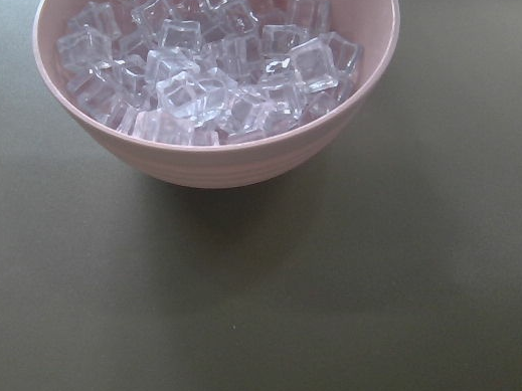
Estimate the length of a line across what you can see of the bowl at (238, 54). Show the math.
Physical span ≈ 17.7 cm
Edges: (34, 54), (392, 54)
Span in pixels = 392 - 34 = 358 px
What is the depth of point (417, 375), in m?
0.252
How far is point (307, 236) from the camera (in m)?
0.294
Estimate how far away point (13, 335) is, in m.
0.274
